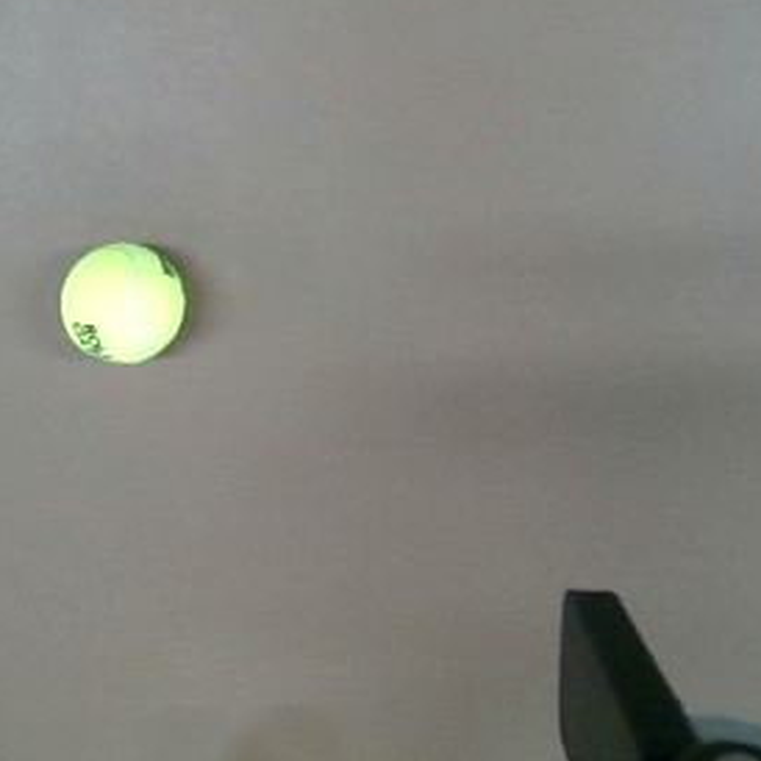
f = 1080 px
1. Does the tennis ball at pixel (120,290) surpass 0.046 m in width? Answer yes or no.
Yes.
